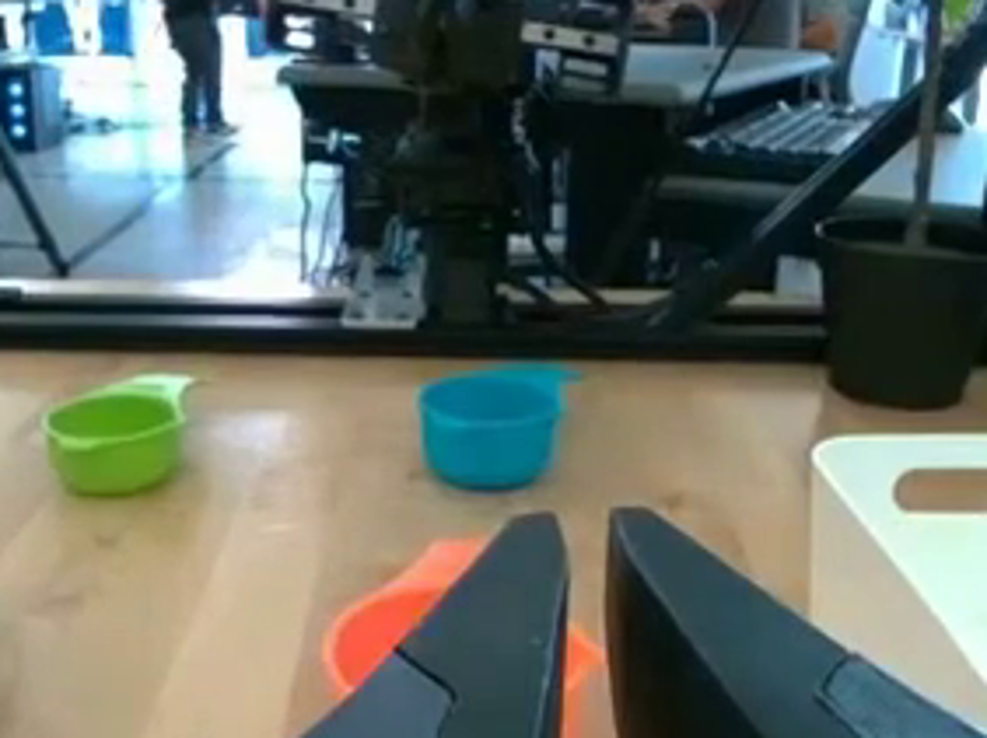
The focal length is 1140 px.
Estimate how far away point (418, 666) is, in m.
0.073
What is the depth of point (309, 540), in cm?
51.4
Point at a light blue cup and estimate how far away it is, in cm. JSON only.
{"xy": [488, 407], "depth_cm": 59.8}
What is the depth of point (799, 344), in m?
0.754
